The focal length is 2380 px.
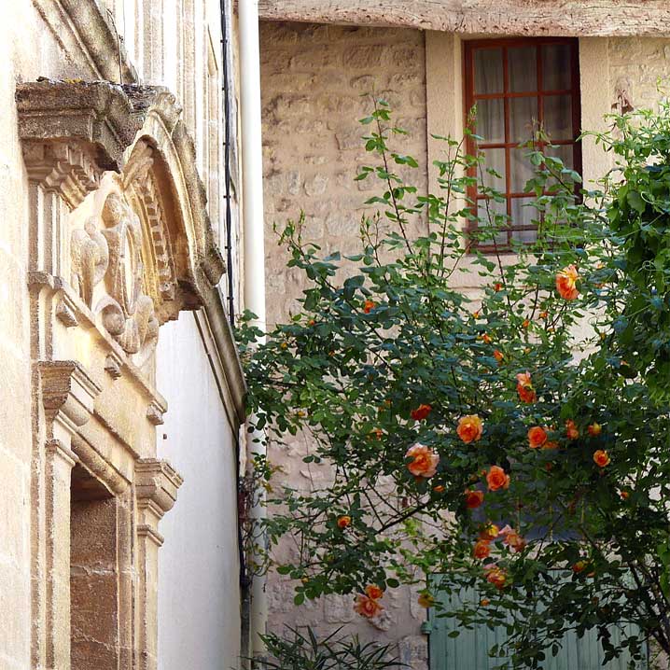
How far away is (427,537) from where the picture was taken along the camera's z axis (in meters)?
13.7

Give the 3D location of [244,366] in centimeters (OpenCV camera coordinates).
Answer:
(-46, 16, 1207)

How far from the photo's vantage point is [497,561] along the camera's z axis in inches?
429

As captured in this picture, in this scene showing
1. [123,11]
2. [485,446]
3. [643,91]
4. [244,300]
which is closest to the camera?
[123,11]

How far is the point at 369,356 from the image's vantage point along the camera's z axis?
14.3 m

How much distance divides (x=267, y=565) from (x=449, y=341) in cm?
201

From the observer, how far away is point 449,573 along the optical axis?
37.6 ft

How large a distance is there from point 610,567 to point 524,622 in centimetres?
56

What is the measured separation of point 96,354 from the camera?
18.8 feet

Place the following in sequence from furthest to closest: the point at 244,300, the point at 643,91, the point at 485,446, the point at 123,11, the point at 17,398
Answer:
the point at 643,91 > the point at 244,300 > the point at 485,446 > the point at 123,11 > the point at 17,398

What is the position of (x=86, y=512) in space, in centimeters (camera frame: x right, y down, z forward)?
(-67, 48, 642)

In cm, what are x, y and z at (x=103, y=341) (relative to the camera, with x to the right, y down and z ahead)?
(-56, 1, 577)

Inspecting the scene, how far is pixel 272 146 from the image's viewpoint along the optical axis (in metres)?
15.4

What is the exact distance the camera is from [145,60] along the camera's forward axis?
310 inches

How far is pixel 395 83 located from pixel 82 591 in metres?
9.39

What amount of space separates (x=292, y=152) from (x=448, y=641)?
11.3 ft

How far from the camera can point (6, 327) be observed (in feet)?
15.1

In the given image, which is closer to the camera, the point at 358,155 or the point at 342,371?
the point at 342,371

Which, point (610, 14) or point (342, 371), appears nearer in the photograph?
point (342, 371)

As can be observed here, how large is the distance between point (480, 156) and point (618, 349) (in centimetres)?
278

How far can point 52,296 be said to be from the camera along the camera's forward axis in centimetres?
504

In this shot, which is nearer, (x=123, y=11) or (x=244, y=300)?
(x=123, y=11)

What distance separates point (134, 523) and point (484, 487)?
730cm
